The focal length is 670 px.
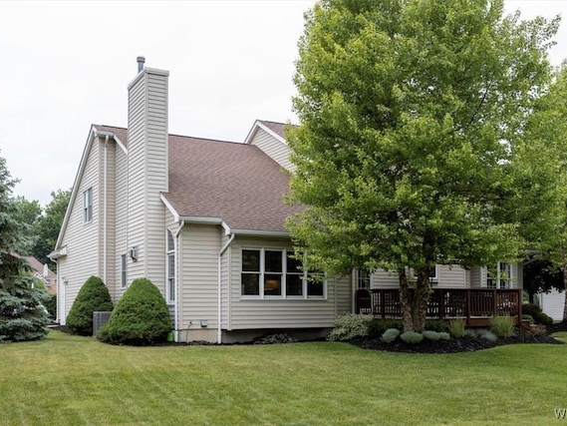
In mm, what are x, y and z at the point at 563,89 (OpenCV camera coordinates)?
(9407, -4151, 22374)

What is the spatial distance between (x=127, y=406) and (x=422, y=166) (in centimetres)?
783

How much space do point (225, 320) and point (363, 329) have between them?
3656 millimetres

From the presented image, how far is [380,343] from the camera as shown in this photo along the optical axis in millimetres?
15947

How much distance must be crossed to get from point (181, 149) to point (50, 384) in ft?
43.5

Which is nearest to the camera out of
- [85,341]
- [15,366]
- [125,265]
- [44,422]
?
[44,422]

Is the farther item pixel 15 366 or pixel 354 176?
pixel 354 176

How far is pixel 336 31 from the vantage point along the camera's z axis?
15794mm

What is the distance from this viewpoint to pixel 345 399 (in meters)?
9.46

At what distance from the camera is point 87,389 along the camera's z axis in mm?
10036

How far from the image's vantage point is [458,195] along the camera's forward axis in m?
14.8

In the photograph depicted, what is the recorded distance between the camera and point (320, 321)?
61.7 feet

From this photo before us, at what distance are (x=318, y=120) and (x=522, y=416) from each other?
8.86 m

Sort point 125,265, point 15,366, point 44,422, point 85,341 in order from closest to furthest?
point 44,422
point 15,366
point 85,341
point 125,265

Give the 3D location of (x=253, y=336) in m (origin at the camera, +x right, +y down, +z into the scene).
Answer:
(-0.81, 3.37, 18.30)

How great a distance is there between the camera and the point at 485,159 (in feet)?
47.0

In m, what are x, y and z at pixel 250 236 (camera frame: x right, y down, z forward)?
(-0.88, 0.64, 17.94)

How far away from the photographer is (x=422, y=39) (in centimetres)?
1461

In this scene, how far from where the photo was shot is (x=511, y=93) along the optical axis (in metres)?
15.1

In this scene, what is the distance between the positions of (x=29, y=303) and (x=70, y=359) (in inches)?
229

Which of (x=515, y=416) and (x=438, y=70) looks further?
(x=438, y=70)

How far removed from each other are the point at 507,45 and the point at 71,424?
11991mm

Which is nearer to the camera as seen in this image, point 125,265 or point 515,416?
point 515,416
